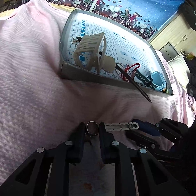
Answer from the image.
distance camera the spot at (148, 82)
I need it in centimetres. I'd say 19.7 cm.
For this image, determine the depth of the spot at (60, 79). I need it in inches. Roughly 4.2 in from the viewpoint.
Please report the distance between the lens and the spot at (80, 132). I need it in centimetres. About 9.1 cm from the camera.
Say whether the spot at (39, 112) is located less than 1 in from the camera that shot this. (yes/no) no
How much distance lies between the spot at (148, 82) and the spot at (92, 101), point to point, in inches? They're about 6.0 in apart.
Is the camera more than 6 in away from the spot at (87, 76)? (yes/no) no
